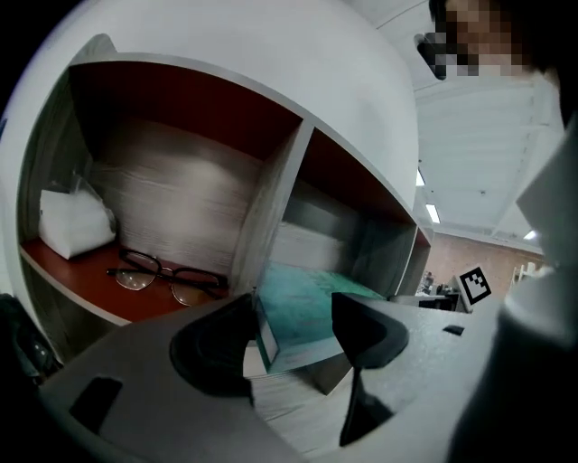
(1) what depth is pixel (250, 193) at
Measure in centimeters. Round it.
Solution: Its depth is about 21 cm.
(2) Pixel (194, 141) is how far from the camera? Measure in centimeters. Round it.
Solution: 16 cm or so.
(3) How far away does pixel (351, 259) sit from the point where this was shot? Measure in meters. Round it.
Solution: Looks like 0.34 m.
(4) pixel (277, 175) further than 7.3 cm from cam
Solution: yes
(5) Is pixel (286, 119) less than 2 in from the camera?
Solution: no
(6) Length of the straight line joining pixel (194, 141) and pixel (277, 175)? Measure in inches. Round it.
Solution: ~7 in
